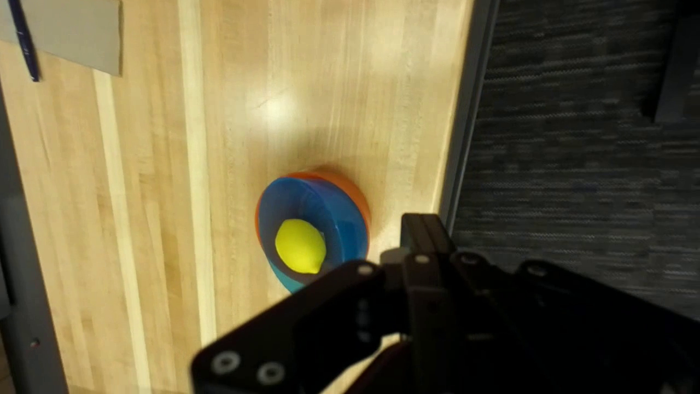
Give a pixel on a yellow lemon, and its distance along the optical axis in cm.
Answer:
(299, 245), 38.1 cm

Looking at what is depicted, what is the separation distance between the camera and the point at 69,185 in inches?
21.93

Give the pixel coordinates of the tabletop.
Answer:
(356, 98)

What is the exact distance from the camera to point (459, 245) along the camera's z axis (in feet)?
4.892

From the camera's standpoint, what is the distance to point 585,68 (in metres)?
1.166

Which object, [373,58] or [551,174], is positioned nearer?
[373,58]

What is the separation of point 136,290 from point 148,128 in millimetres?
249

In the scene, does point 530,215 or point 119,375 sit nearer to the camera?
point 119,375

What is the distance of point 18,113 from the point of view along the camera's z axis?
548 millimetres

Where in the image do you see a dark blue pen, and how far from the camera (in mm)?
(24, 44), 490 mm

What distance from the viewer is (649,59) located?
1108mm

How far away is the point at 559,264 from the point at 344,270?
1.468 m

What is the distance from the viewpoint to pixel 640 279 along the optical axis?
130.0 centimetres

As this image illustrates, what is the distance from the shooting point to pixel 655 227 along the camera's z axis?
1.236m

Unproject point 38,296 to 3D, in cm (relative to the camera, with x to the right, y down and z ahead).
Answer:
(-52.9, 16.9, 68.1)

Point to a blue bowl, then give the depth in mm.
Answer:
(339, 219), 331 mm

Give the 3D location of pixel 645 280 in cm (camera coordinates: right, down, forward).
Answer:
(95.1, 26.9, 129.6)

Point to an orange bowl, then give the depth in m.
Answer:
[357,193], 0.386 m

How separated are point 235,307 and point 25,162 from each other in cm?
37.6

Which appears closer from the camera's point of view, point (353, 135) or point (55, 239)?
point (353, 135)

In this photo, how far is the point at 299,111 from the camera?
0.400 meters

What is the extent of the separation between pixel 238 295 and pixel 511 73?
3.584ft
